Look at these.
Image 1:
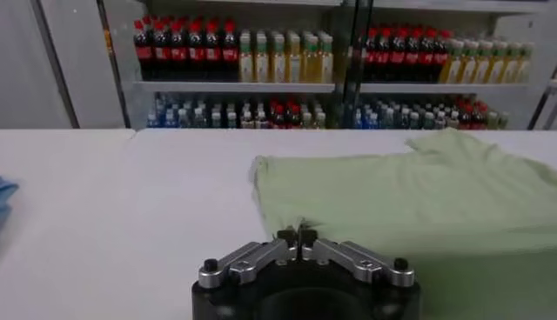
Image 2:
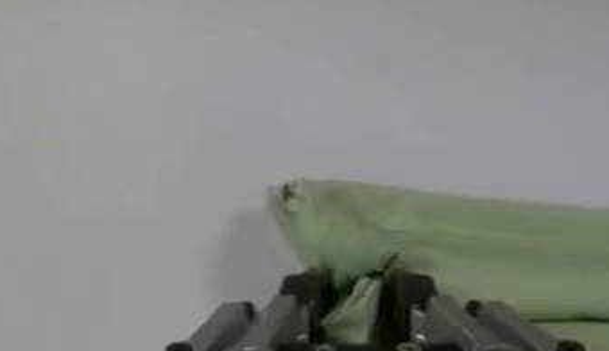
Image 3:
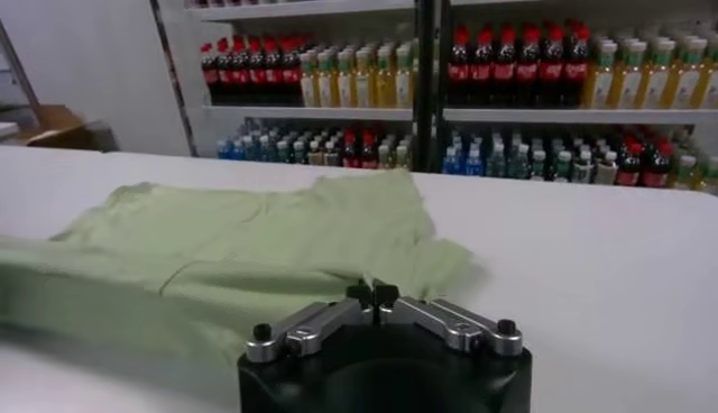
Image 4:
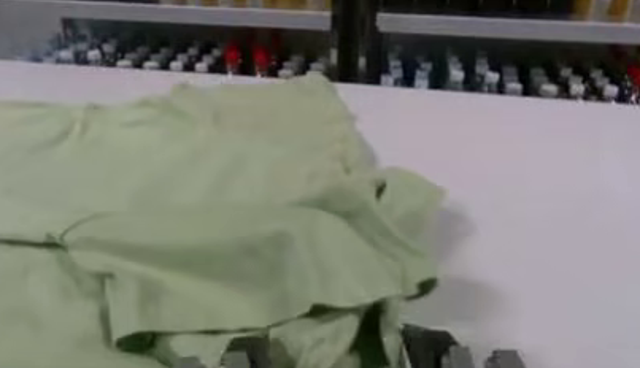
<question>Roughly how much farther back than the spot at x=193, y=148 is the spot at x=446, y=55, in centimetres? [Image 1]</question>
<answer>About 78.3 centimetres.</answer>
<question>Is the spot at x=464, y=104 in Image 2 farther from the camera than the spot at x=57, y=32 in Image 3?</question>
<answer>No.</answer>
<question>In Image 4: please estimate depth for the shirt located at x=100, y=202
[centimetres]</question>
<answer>About 37.2 centimetres.</answer>
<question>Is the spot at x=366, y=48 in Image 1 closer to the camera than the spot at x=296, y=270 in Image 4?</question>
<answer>No.</answer>
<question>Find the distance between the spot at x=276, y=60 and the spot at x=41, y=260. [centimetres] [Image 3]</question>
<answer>About 120.4 centimetres.</answer>
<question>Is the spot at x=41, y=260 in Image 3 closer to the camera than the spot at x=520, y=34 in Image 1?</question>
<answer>Yes.</answer>
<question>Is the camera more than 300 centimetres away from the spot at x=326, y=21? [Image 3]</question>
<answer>No.</answer>
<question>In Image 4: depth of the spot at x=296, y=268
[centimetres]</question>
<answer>About 28.0 centimetres.</answer>
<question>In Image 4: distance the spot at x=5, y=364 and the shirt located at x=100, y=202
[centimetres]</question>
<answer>About 14.7 centimetres.</answer>
